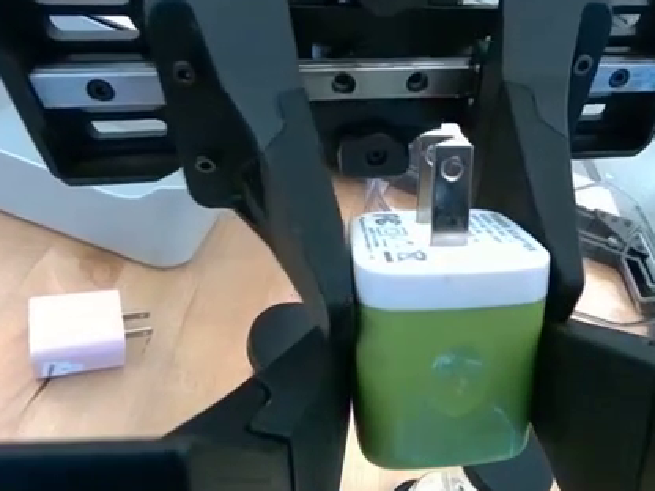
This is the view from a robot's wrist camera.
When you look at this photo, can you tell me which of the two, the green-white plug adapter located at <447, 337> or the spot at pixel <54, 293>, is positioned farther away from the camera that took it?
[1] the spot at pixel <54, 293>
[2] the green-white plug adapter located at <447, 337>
1
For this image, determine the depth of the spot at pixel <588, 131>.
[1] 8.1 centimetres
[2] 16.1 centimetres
2
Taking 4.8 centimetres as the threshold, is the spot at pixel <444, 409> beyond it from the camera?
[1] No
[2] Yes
2
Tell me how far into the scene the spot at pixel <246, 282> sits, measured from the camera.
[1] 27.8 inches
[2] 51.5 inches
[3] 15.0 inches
3
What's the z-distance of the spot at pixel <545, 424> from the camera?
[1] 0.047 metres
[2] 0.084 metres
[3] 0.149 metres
2
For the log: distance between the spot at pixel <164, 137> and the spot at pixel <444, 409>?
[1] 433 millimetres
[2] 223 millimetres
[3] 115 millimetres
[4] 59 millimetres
3
